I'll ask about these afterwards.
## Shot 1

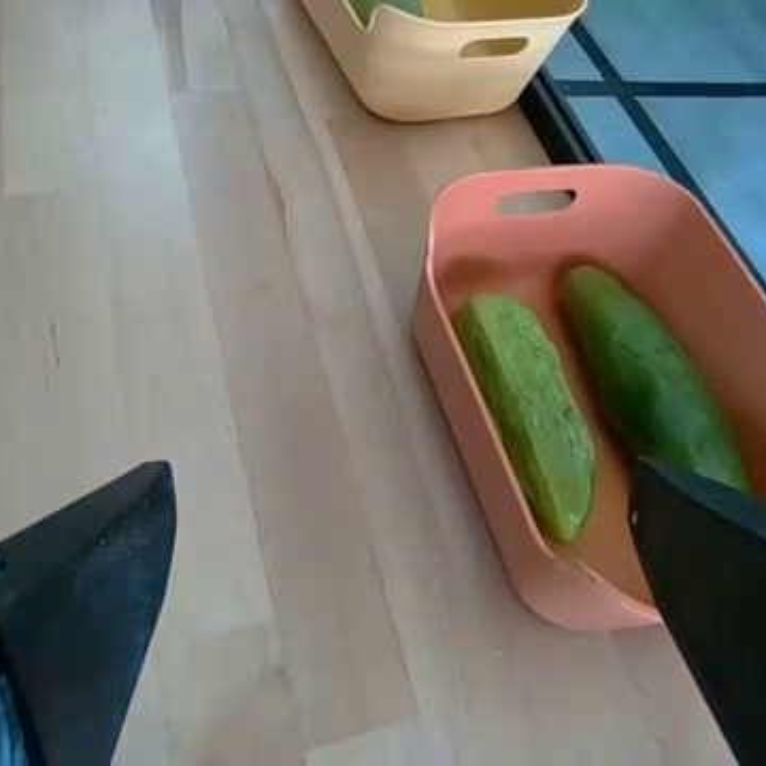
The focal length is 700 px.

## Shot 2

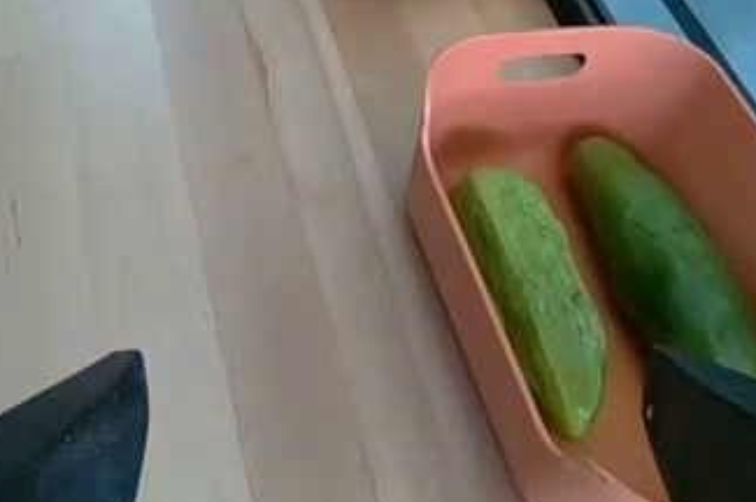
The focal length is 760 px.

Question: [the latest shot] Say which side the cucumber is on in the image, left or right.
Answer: right

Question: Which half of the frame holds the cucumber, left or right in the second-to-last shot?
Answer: right

